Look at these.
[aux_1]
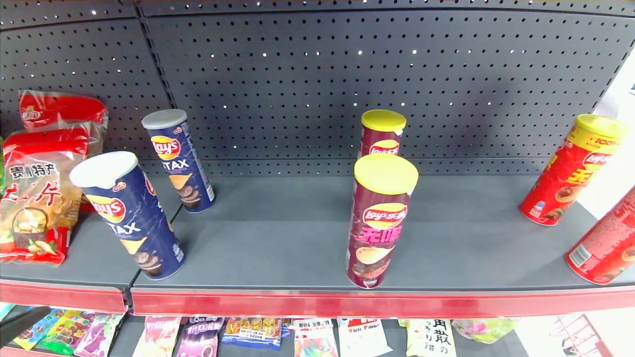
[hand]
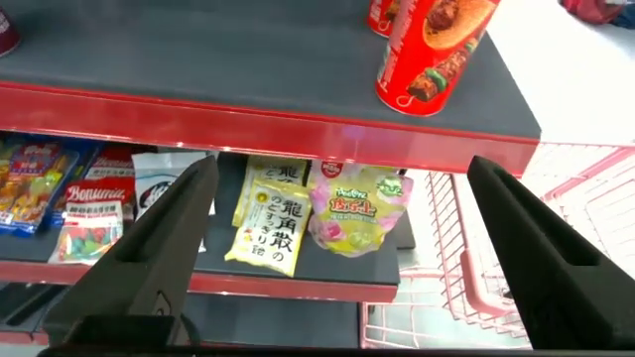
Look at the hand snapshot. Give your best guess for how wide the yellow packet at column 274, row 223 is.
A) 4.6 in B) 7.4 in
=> A
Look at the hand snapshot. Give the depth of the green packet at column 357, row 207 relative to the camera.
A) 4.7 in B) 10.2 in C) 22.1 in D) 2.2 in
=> C
